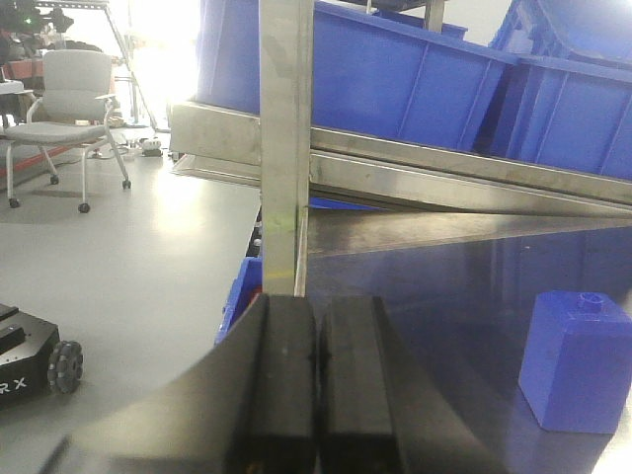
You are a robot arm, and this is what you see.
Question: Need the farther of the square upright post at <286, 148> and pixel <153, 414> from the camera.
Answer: That's the square upright post at <286, 148>.

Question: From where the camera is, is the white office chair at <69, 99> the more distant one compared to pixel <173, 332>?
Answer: yes

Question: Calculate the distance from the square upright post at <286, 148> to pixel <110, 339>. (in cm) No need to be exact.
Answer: Estimated: 98 cm.

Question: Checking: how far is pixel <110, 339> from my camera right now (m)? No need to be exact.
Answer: The camera is 1.33 m from pixel <110, 339>.

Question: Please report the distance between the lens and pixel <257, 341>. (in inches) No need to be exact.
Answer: Roughly 4 in from the viewpoint.

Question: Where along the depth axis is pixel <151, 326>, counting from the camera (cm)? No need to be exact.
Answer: Maybe 139 cm.

